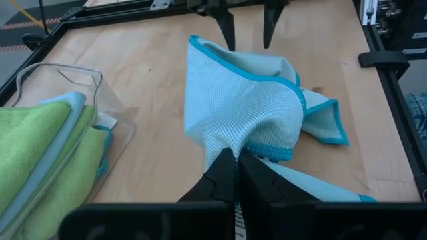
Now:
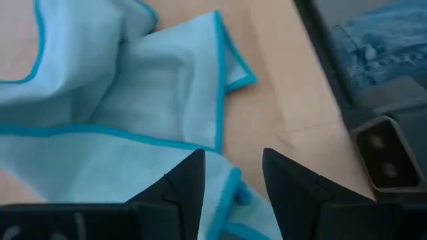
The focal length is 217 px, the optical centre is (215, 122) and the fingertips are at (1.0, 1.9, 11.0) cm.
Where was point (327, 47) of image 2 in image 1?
[408, 128]
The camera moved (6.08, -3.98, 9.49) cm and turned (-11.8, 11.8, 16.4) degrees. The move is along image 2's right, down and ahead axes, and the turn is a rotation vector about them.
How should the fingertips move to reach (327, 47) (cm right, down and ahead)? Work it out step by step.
In image 1: (408, 128)
Lens distortion: small
Corrected for the turn = (408, 128) rotated by (11.8, -11.8, -16.4) degrees = (334, 42)
Disparity in x = 334 - 327 = 7 px, too small to triangulate
Depth ≈ 19.6 cm
Right of the camera = (x - centre x) × depth / focal length = (327 - 215) × 19.6 / 217 = 10.1 cm
Down from the camera = (y - centre y) × depth / focal length = (47 - 122) × 19.6 / 217 = -6.8 cm
Offset = (right, down, depth) - fingertips = (10.1, -6.8, 19.6) - (1.0, 1.9, 11.0) = (9.1, -8.7, 8.6) cm
Is that point where the fingertips would close? no
